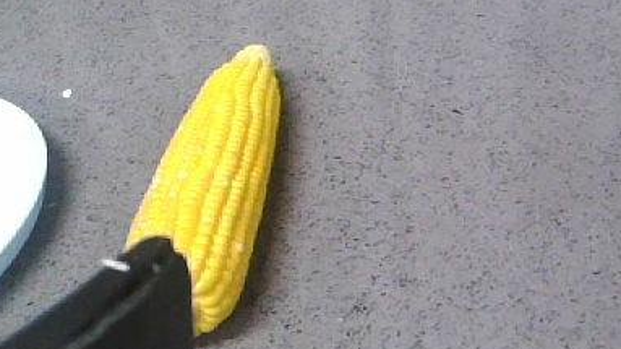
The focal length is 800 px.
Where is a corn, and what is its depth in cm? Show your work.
Location: (205, 200)
Edge pixels: (158, 169), (263, 198)
Size in the image = √((263 - 158)² + (198 - 169)²) = 109 px
True size ≈ 4.8 cm
Distance from the camera = focal length · true size / size in the image = 800 · 4.8 / 109 = 35.2 cm
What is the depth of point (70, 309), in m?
0.091
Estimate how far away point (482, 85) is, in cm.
46.1
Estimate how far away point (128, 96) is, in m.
0.470
